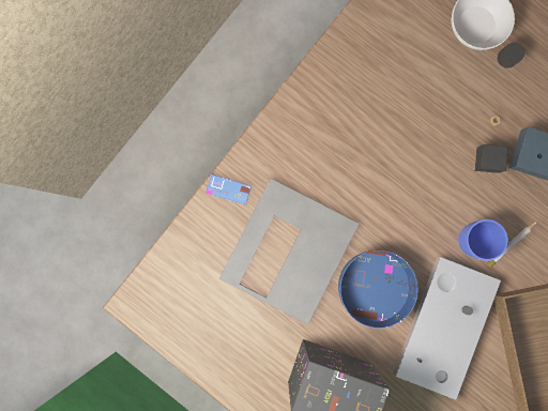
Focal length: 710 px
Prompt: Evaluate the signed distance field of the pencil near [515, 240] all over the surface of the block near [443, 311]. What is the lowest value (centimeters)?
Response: 1.4

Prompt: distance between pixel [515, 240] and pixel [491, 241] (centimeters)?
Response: 3.4

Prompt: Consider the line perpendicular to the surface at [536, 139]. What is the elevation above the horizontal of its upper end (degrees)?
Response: 90

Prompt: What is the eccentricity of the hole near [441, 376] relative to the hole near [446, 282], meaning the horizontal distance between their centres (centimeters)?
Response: 13.4

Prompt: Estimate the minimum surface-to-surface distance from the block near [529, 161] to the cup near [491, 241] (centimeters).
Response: 8.9

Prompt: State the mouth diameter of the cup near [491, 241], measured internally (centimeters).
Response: 5.3

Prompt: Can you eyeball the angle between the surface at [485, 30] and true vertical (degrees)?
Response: 90

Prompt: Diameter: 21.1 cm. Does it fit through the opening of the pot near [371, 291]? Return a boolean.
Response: False

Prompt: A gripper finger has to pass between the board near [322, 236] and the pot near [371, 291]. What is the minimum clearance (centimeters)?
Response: 0.9

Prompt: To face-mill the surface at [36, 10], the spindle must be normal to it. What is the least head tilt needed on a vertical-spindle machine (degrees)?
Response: 90

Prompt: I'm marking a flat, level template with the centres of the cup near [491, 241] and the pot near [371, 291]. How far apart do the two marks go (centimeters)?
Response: 16.5

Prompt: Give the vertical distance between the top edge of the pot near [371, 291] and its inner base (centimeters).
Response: 5.0

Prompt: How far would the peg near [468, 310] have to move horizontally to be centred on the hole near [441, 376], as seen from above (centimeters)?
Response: 10.1

